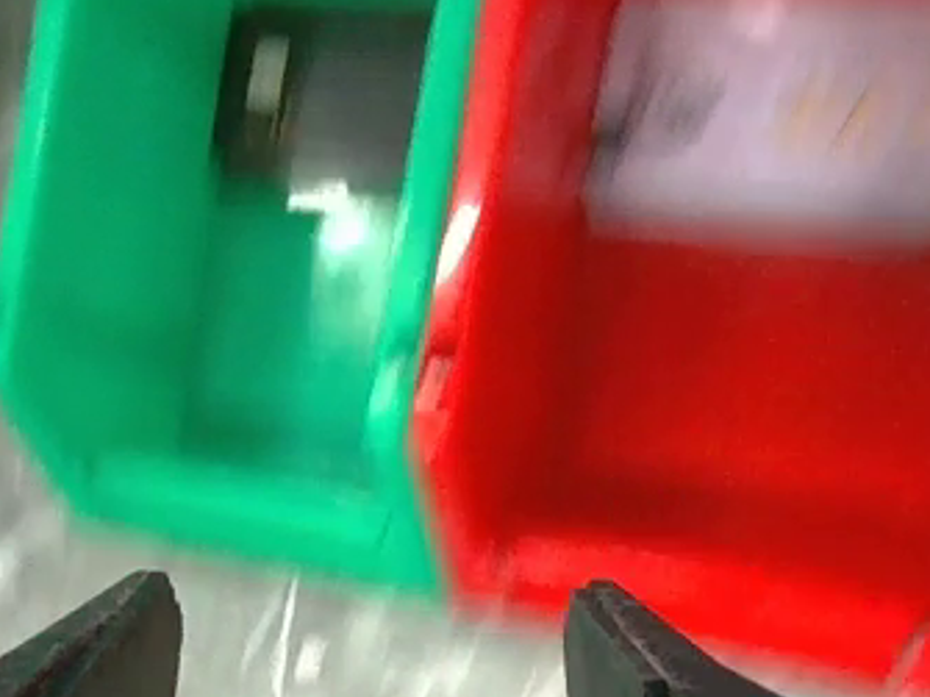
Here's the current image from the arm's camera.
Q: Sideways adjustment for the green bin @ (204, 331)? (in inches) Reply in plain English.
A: For the green bin: 2.5 in left.
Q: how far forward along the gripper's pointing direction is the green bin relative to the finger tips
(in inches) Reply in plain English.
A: Roughly 6.7 in.
